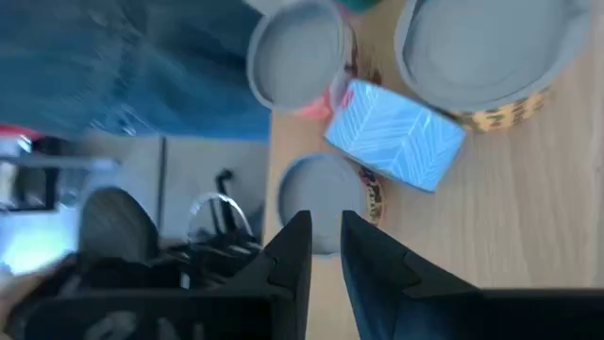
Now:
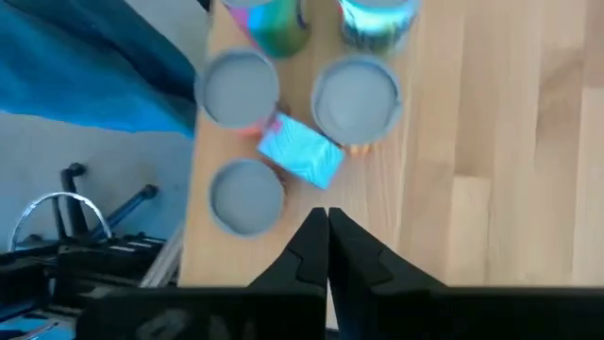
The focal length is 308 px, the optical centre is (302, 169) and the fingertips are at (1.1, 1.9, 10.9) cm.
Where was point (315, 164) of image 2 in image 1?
[406, 151]
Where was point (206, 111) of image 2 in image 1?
[261, 96]
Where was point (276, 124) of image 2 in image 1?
[346, 96]
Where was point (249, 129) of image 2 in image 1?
[315, 110]
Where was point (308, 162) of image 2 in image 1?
[394, 149]
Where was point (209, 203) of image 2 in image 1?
[276, 208]
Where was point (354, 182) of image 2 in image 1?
[490, 175]
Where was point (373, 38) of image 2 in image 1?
out of view
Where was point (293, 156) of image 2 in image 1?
[367, 140]
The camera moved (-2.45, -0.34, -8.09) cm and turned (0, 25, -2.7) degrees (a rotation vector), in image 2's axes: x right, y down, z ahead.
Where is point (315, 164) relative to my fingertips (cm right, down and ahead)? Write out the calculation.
In image 1: (406, 151)
Lens distortion: small
Corrected for the turn = (406, 151) rotated by (0, -25, 2.7) degrees = (269, 153)
Shift in x = 269 − 315 = -46 px
Pixels from centre = 269 − 302 = -33 px
Depth = (focal length × move right − pixels from centre × move ahead) / shift = (308 × (-2.45) − (-33) × (-8.09)) / (-46) = (-754.6 − 266.97) / (-46) = -1021.57 / (-46) = 22.2 cm
Right of the camera = (x − centre x) × depth / focal length = (315 − 302) × 22.2 / 308 = 0.9 cm
Down from the camera = (y − centre y) × depth / focal length = (164 − 169) × 22.2 / 308 = -0.4 cm
Offset = (right, down, depth) − fingertips = (0.9, -0.4, 22.2) − (1.1, 1.9, 10.9) = (-0.2, -2.3, 11.3) cm
Would the fingertips close on that exact spot? no
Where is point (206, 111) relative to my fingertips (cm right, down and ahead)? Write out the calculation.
In image 1: (261, 96)
Lens distortion: small
Corrected for the turn = (261, 96) rotated by (0, -25, 2.7) degrees = (110, 78)
Shift in x = 110 − 206 = -96 px
Pixels from centre = 110 − 302 = -192 px
Depth = (focal length × move right − pixels from centre × move ahead) / shift = (308 × (-2.45) − (-192) × (-8.09)) / (-96) = (-754.6 − 1553.28) / (-96) = -2307.88 / (-96) = 24.0 cm
Right of the camera = (x − centre x) × depth / focal length = (206 − 302) × 24.0 / 308 = -7.5 cm
Down from the camera = (y − centre y) × depth / focal length = (111 − 169) × 24.0 / 308 = -4.5 cm
Offset = (right, down, depth) − fingertips = (-7.5, -4.5, 24.0) − (1.1, 1.9, 10.9) = (-8.6, -6.4, 13.1) cm
Would the fingertips close on that exact spot? no
